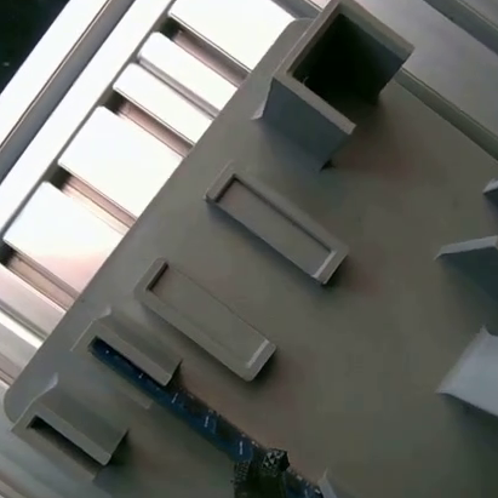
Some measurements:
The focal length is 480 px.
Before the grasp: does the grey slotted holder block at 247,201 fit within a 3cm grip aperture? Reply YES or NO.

YES.

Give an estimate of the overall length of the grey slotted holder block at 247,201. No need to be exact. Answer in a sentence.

Physically, the grey slotted holder block at 247,201 is about 6cm in length.

